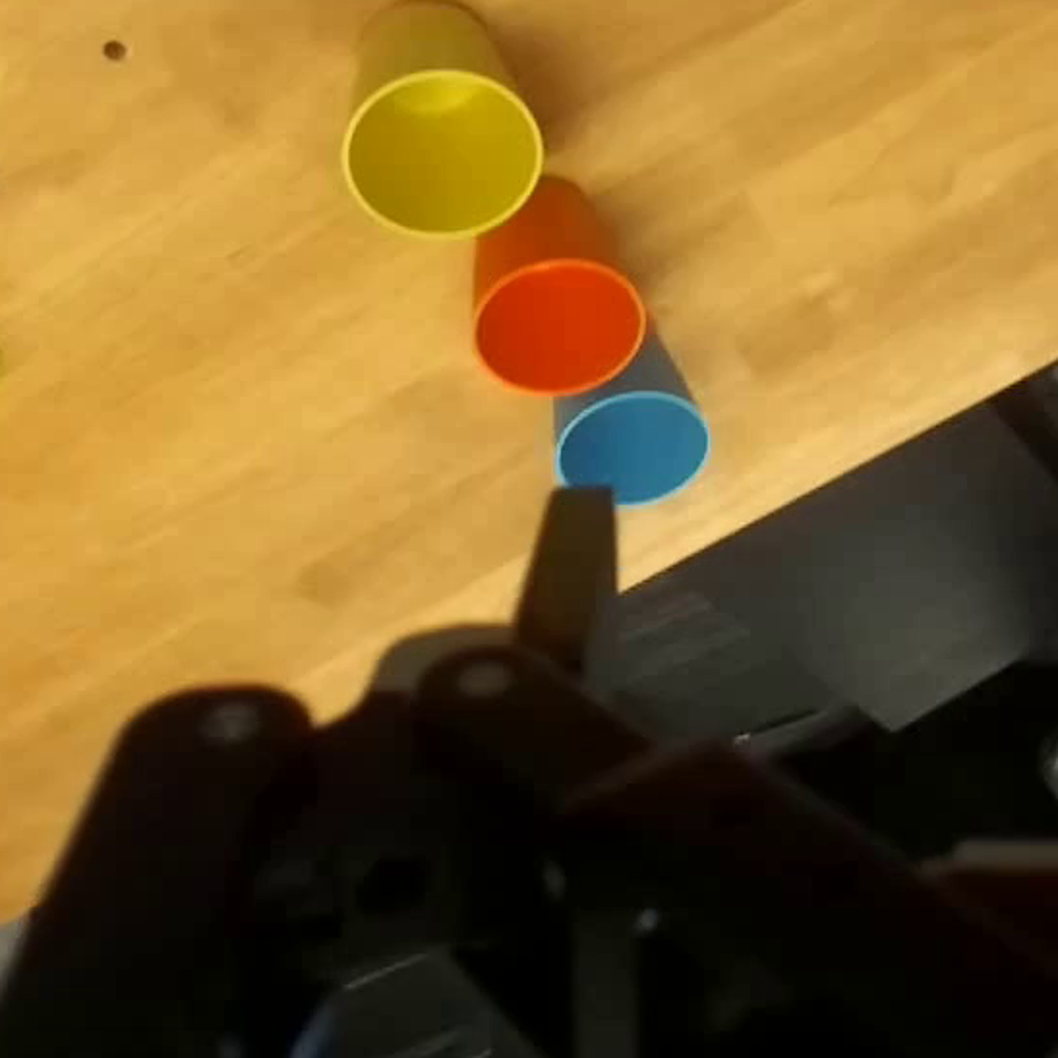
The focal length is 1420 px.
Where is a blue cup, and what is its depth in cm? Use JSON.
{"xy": [619, 436], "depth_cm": 73.6}
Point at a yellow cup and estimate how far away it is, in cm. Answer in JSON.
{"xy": [440, 146], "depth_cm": 61.1}
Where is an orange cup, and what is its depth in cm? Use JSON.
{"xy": [559, 320], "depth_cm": 68.7}
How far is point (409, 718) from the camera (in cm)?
11.3
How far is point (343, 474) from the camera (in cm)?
76.8
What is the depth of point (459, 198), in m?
0.591
